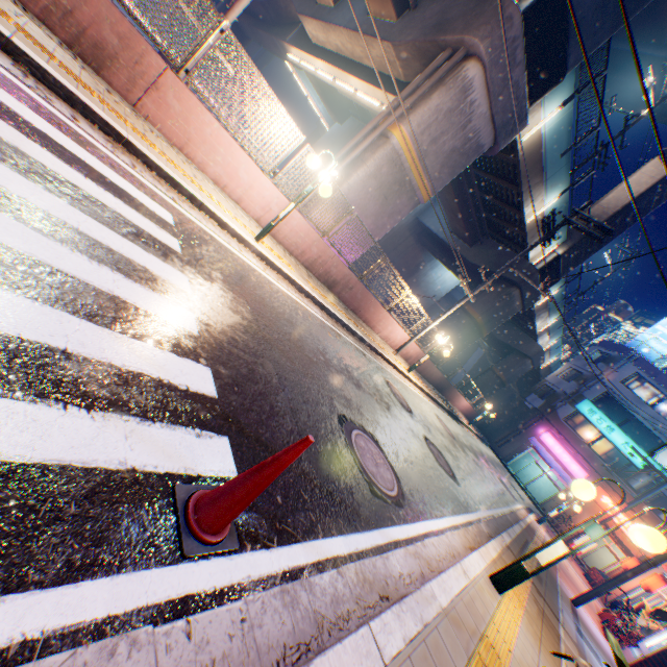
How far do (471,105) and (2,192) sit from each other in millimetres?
12508

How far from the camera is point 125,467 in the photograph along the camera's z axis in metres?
1.80

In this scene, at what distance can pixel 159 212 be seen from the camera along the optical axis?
4.59m

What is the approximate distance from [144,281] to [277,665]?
3.01 metres

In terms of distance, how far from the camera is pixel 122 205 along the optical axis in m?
3.81

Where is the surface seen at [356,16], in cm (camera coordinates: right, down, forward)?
(96, -1303, 1370)

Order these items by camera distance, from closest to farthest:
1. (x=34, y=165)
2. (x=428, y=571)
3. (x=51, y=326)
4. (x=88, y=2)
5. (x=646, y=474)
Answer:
1. (x=51, y=326)
2. (x=34, y=165)
3. (x=428, y=571)
4. (x=88, y=2)
5. (x=646, y=474)

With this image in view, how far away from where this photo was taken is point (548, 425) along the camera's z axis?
32.2 metres

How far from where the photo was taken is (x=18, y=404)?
158 centimetres

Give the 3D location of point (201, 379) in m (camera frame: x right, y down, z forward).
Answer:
(-1.13, 0.40, 2.85)

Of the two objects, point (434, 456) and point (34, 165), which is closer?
point (34, 165)

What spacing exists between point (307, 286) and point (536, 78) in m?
10.5

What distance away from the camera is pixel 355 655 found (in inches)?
76.2

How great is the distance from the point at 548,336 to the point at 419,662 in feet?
114

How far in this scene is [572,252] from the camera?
20438mm

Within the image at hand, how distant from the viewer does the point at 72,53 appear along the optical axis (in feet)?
17.6

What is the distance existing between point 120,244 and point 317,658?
356cm

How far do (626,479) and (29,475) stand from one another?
29.0m

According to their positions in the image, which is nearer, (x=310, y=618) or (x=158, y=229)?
(x=310, y=618)

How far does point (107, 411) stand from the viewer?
1938 millimetres

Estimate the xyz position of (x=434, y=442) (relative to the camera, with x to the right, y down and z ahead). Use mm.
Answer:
(2987, 3235, 9906)

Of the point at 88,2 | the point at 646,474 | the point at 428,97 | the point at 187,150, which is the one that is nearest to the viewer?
the point at 88,2

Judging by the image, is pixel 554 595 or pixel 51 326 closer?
pixel 51 326
